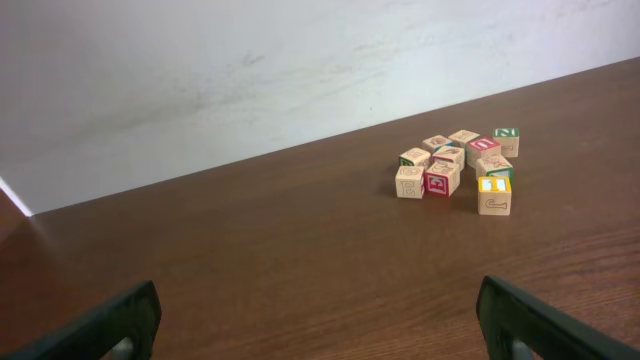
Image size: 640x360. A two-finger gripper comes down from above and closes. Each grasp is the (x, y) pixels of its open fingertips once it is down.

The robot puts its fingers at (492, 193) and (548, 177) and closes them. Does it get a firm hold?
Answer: No

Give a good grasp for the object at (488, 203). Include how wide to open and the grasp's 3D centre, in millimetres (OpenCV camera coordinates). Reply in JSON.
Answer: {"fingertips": [[467, 201], [519, 202]], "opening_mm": 52, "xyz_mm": [189, 23, 355]}

